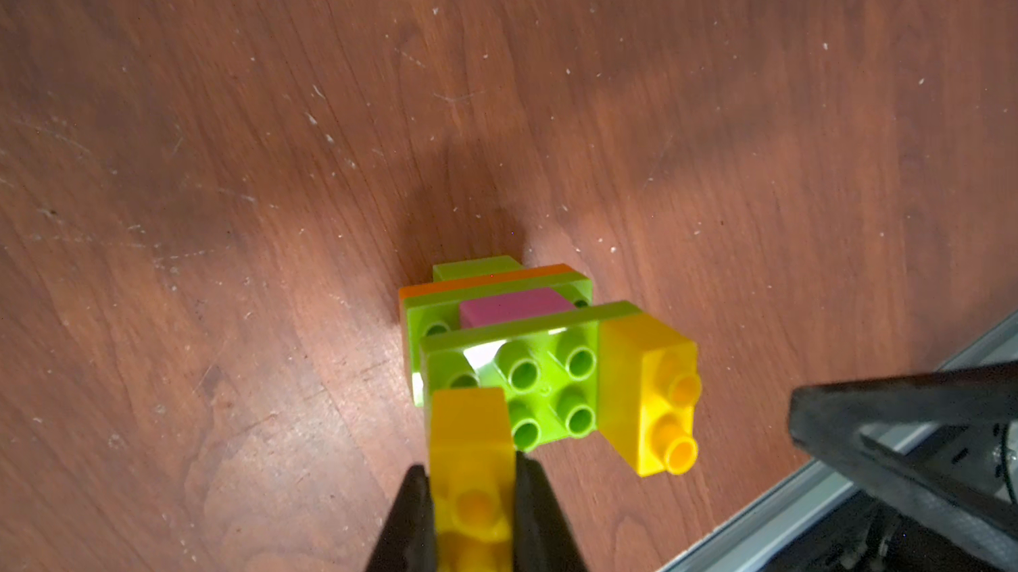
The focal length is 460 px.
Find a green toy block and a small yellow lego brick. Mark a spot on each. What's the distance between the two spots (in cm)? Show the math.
Green toy block: at (532, 356), depth ≈ 12.0 cm
Small yellow lego brick: at (649, 385), depth ≈ 11.1 cm
Offset in the image plane ≈ 2.8 cm
Depth offset = 12.0 - 11.1 = 0.9 cm
Straight-line distance = √(offset in the image plane² + depth offset²) = √(2.8² + 0.9²) = 2.9 cm
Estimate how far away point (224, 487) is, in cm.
17.4
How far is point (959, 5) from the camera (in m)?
0.238
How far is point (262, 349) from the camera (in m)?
0.168
